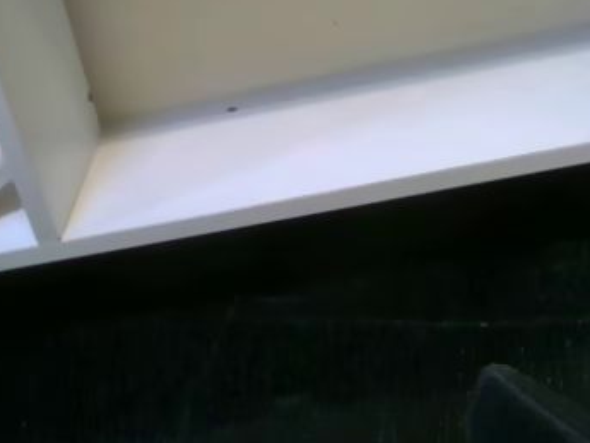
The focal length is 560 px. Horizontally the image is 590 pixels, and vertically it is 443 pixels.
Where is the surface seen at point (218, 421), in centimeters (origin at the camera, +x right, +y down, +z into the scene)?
(-4.2, 10.7, 30.1)

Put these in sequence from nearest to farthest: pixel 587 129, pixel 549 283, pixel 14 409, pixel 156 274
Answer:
pixel 14 409, pixel 587 129, pixel 549 283, pixel 156 274

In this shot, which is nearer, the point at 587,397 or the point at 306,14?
the point at 587,397

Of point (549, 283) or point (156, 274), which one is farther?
point (156, 274)

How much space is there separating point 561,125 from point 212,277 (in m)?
0.24

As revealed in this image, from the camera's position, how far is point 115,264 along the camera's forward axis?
43.3cm

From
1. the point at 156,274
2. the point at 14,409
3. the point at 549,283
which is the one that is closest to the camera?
the point at 14,409

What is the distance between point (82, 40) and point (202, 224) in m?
0.22

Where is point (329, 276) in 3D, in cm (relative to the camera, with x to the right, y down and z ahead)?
(2.1, 3.7, 39.3)

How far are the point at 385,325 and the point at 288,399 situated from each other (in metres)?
0.08

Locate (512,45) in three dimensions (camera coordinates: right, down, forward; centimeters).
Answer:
(17.4, -14.5, 48.4)

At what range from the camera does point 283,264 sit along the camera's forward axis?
0.41 metres

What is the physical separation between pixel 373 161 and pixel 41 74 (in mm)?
207

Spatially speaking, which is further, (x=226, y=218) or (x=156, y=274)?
(x=156, y=274)

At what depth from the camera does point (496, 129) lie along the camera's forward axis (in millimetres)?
355

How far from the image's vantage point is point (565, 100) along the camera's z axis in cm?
38.1

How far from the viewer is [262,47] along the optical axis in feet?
1.51

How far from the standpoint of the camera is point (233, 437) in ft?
0.96

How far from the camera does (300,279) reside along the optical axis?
1.288ft

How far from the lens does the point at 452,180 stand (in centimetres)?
32.2

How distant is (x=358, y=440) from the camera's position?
0.28 metres

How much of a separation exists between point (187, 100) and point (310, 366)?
0.26 meters

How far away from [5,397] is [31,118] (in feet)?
0.57
